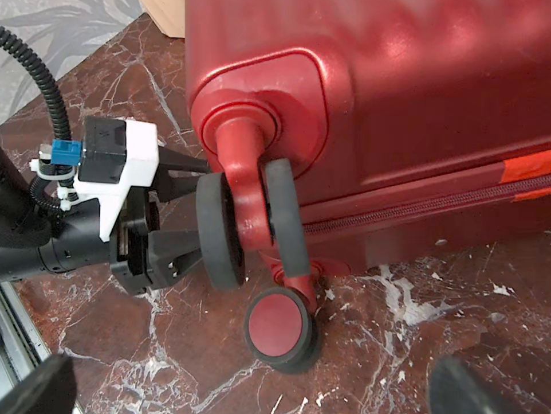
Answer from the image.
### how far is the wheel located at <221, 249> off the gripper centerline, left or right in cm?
1.3 to the left

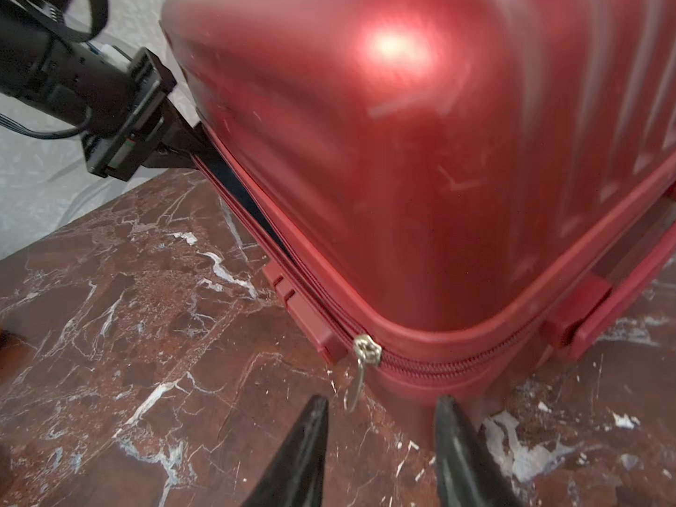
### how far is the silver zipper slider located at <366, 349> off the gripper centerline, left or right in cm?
0.6 to the left

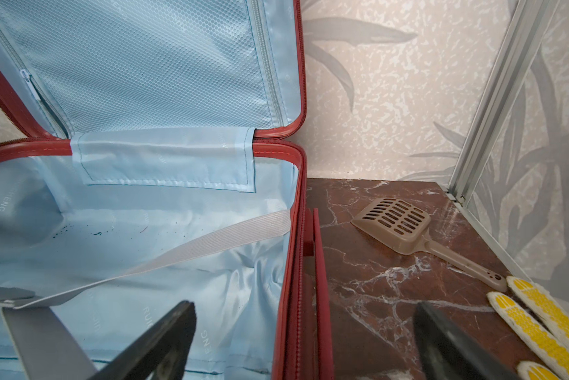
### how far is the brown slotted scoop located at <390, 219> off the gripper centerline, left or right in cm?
12.8 to the right

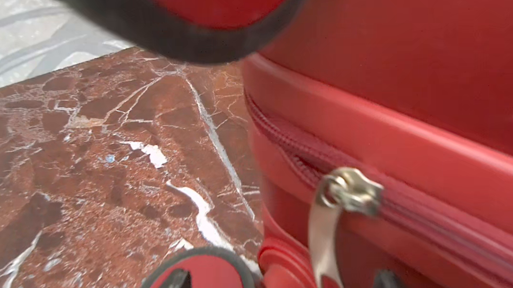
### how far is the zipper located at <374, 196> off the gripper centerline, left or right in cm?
2.6 to the right

